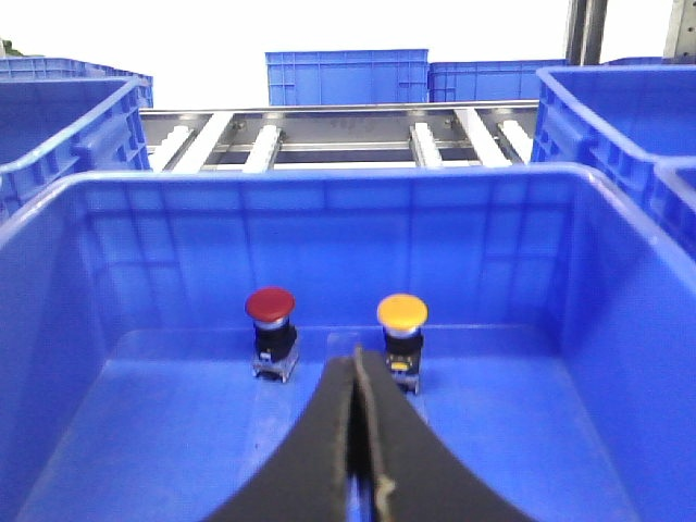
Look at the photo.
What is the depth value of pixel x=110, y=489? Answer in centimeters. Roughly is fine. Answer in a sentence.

The z-distance from the camera to pixel x=110, y=489 is 37 cm.

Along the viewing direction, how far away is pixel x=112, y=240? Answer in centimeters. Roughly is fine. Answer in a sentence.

The camera is separated from pixel x=112, y=240 by 46 cm.

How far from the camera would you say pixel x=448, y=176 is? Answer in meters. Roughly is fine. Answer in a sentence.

Seen from the camera, pixel x=448, y=176 lies at a depth of 0.43 m.

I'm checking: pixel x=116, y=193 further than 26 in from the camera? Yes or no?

no

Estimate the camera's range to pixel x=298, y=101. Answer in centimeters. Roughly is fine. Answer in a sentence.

In camera coordinates, pixel x=298, y=101 has a depth of 146 cm.

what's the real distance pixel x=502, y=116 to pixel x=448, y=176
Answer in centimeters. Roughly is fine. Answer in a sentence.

Pixel x=502, y=116 and pixel x=448, y=176 are 73 cm apart.

